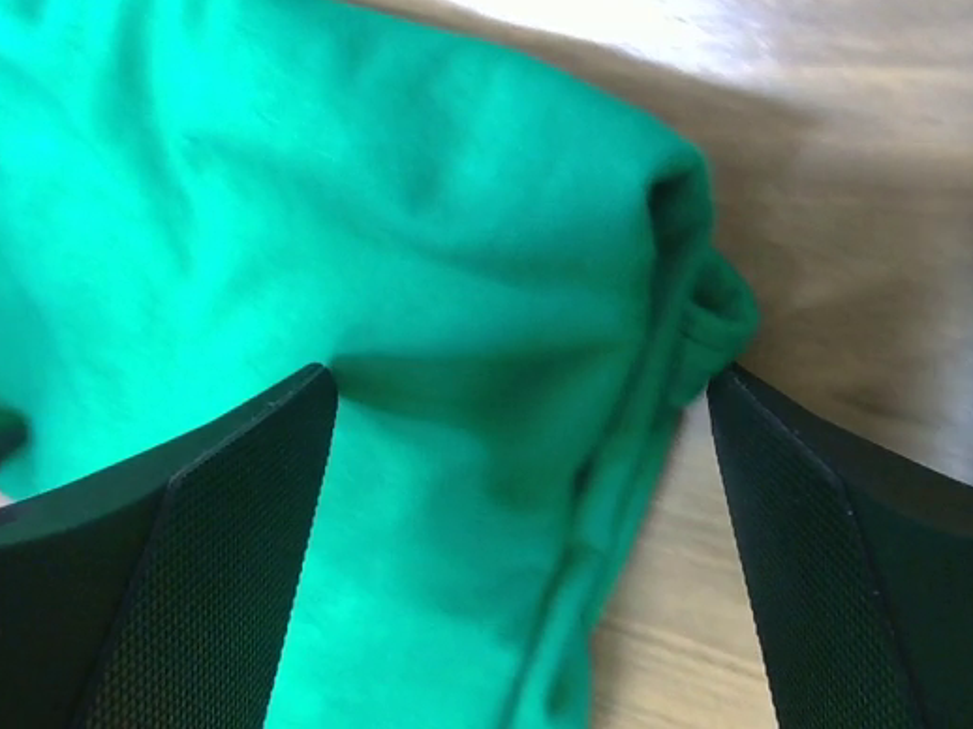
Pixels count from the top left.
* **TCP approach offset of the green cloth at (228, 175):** 0.038 m
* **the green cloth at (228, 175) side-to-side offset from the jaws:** 0.062 m left
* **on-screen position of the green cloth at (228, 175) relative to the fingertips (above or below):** above
